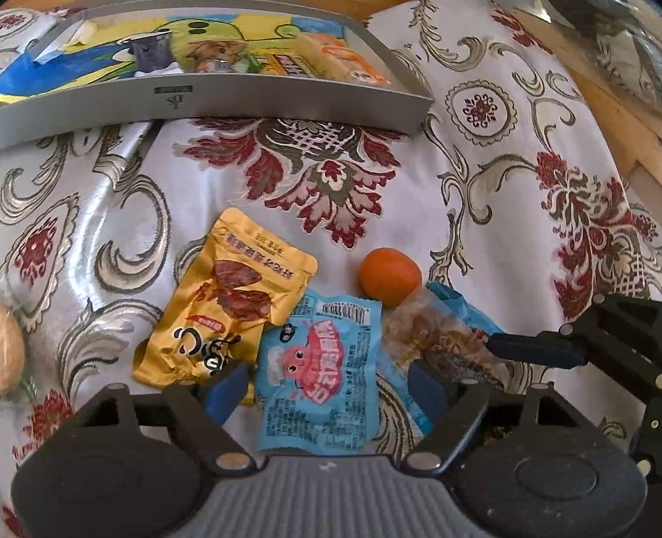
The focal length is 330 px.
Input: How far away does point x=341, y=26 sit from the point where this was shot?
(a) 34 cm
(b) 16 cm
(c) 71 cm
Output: (a)
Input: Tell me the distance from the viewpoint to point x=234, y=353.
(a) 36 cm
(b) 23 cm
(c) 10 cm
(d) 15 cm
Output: (d)
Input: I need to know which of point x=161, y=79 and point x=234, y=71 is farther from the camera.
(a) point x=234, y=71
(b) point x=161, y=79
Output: (a)
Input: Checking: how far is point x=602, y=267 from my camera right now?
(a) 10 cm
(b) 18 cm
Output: (b)
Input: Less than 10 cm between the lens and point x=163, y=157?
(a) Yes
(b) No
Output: (b)
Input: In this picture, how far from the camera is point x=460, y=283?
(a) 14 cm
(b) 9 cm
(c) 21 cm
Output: (c)
